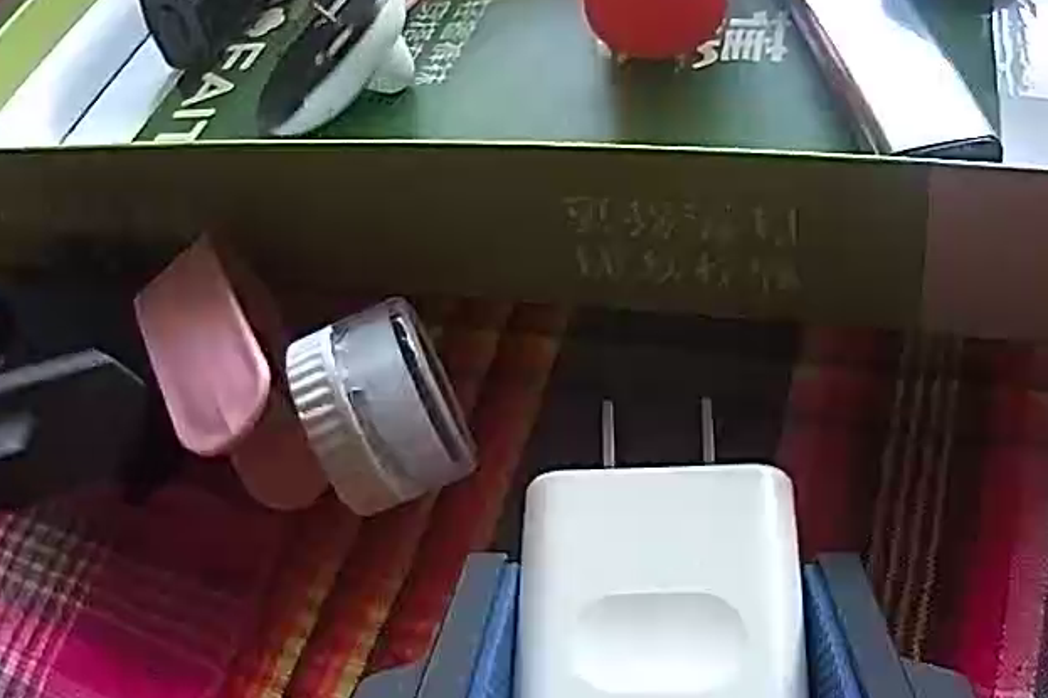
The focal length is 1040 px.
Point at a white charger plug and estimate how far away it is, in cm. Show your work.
Location: (661, 634)
Edges: (518, 617), (801, 617)
Size in pixels = 801 - 518 = 283 px
Physical size ≈ 3.1 cm
Distance from the camera = focal length * physical size / size in pixels = 1040 * 3.1 / 283 = 11.4 cm
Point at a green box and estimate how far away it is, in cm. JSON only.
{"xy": [550, 172], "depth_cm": 13.9}
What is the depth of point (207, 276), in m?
0.15
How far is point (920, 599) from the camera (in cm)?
12.6
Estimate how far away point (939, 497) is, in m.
0.14
